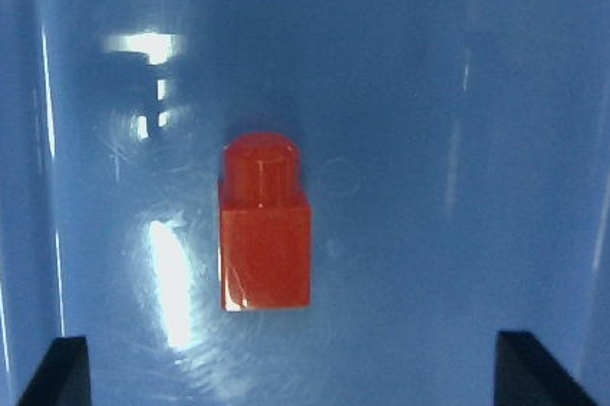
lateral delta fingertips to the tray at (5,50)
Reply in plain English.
The arm's lateral step to align the jaws with the tray is 92 mm to the left.
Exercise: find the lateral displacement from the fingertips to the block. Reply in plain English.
Centering the tool tip on the block calls for a sideways translation of 3 mm to the left.
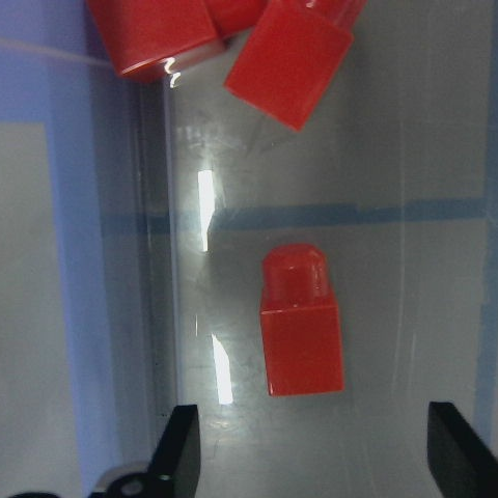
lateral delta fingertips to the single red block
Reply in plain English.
The arm's lateral step to align the jaws with the single red block is 2 mm to the left.
